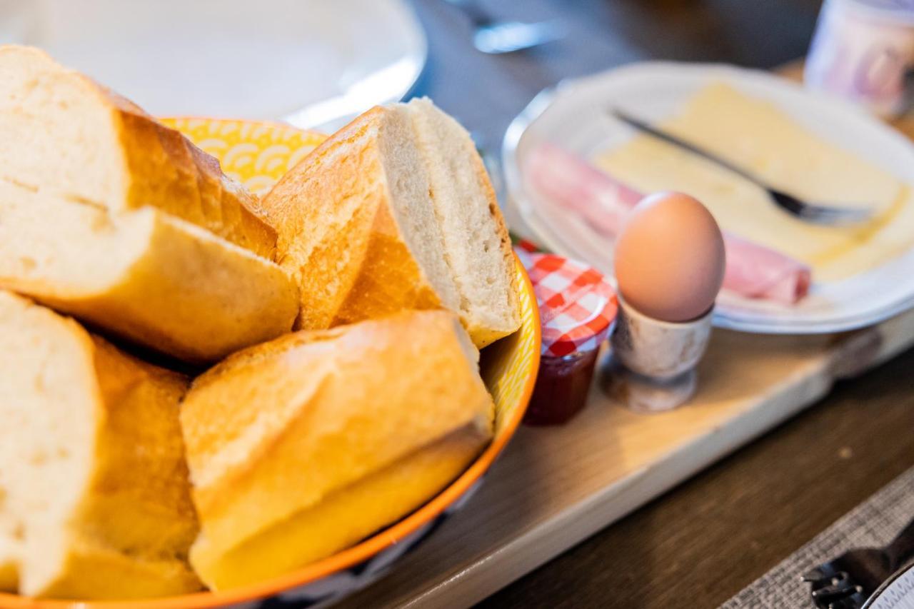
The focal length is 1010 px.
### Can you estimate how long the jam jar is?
At its longest, the jam jar measures roughly 0.058 m.

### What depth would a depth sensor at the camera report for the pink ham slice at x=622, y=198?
In this image, the depth of the pink ham slice at x=622, y=198 is roughly 0.459 m.

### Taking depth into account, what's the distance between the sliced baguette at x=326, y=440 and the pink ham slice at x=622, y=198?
The distance from the sliced baguette at x=326, y=440 to the pink ham slice at x=622, y=198 is 0.234 m.

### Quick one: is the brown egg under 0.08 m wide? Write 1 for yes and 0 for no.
1

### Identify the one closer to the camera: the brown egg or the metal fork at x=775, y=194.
Of the brown egg and the metal fork at x=775, y=194, nearest the camera position is the brown egg.

